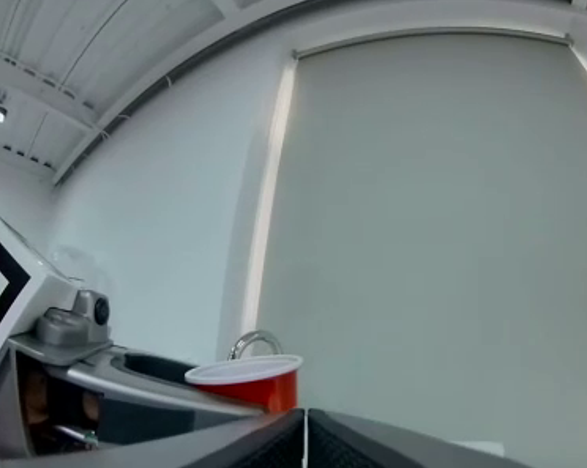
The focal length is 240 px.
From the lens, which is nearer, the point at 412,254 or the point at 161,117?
the point at 412,254

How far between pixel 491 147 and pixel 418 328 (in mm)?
684

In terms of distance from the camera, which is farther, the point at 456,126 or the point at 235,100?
the point at 235,100

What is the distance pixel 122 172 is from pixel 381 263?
1.716 metres

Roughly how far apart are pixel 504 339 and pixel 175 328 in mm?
1054

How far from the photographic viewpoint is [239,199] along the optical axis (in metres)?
0.833

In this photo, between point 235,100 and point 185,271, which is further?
point 235,100

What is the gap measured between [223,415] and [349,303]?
0.667m

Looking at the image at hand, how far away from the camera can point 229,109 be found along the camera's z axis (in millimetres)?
1098

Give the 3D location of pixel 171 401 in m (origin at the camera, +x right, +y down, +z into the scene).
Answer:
(-0.050, 0.063, 0.073)

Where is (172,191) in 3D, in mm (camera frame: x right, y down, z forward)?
(-544, -210, 1052)

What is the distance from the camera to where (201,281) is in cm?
77.2

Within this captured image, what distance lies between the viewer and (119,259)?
1.112m

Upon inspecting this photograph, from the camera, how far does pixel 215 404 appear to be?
81 millimetres

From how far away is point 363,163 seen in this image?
0.872m

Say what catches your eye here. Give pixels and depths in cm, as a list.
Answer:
- cup (256, 383): 9.9 cm

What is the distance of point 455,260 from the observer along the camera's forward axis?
619mm

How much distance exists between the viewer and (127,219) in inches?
47.17
